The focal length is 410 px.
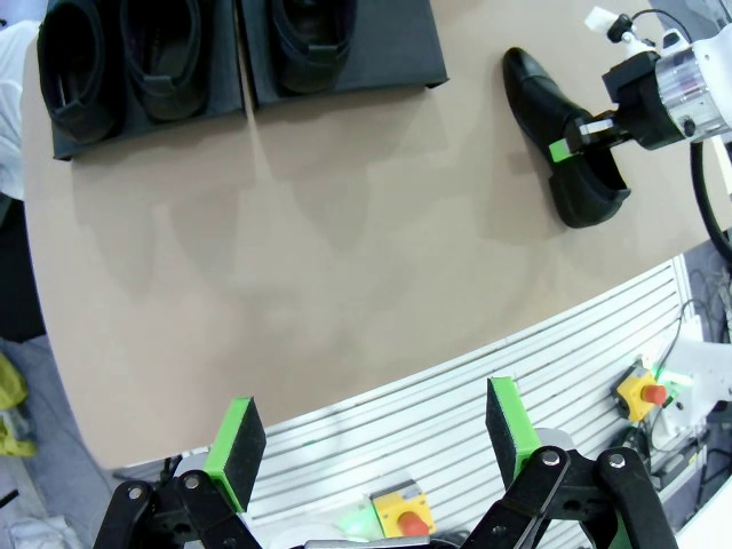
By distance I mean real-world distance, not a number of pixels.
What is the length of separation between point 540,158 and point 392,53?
251mm

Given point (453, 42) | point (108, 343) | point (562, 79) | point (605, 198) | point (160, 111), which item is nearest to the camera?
point (160, 111)

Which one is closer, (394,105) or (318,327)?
(318,327)

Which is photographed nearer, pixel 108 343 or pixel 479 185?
pixel 108 343

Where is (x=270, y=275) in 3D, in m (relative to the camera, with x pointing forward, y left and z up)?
(0.436, 0.106, 0.006)

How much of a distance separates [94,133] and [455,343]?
44.8 centimetres

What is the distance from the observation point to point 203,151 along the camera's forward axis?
0.425 metres

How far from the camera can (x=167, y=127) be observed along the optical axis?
1.211 feet

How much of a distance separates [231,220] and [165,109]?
149mm

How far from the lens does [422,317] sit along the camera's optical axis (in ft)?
1.545

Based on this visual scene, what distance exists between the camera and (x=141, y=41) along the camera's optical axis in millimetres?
295

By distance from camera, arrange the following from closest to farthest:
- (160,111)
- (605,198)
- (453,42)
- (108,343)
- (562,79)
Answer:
(160,111)
(108,343)
(605,198)
(453,42)
(562,79)

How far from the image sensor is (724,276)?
6.026 ft

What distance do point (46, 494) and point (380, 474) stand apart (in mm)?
1411

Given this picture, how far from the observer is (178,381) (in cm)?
40.7

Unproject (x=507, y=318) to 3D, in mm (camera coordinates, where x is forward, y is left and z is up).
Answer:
(495, -171, -47)

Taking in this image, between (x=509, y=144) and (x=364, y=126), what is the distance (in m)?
0.197

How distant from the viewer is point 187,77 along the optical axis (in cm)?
28.2

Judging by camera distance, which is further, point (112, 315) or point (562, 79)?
point (562, 79)

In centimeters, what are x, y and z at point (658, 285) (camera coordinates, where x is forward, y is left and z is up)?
(73.4, -61.3, -1.0)

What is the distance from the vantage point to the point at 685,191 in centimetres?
60.0

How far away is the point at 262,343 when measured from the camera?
1.411ft

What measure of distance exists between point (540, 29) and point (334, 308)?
0.544 m
